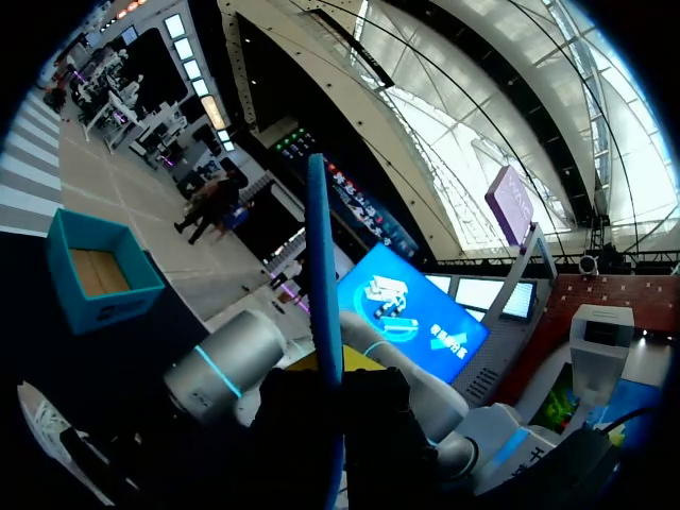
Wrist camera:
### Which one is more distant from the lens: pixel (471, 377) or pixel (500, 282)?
Pixel (500, 282) is deeper.

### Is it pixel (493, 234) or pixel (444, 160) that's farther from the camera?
Looks like pixel (444, 160).

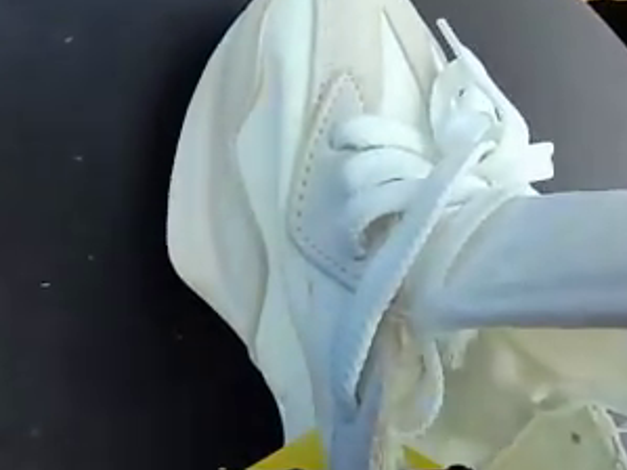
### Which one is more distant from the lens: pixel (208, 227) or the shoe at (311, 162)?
Pixel (208, 227) is deeper.

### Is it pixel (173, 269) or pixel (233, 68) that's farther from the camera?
Looks like pixel (173, 269).

